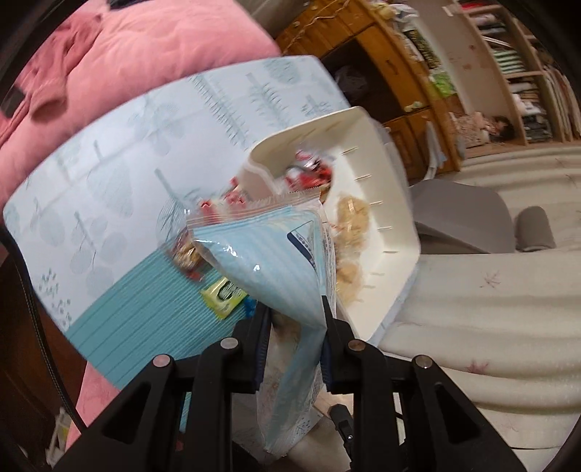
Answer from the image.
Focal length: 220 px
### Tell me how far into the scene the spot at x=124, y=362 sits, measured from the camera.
~7.7 inches.

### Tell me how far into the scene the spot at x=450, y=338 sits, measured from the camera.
~14.1 inches.

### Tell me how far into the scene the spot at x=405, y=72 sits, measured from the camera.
~27.2 inches.

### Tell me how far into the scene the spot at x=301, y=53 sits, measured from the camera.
~36.3 inches.

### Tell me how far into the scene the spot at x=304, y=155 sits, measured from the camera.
~11.4 inches.

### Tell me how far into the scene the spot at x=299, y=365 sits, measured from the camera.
~3.5 inches.

